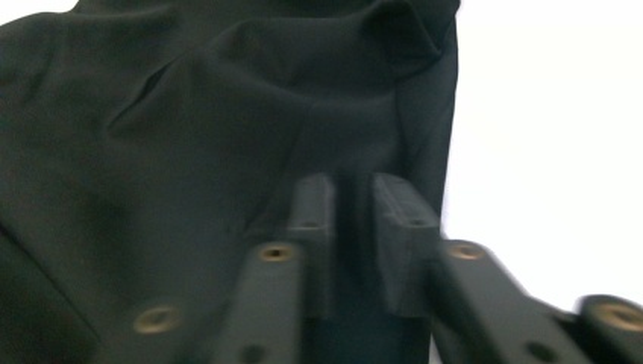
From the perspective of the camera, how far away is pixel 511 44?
6.02 inches

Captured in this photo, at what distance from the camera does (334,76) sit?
0.505ft
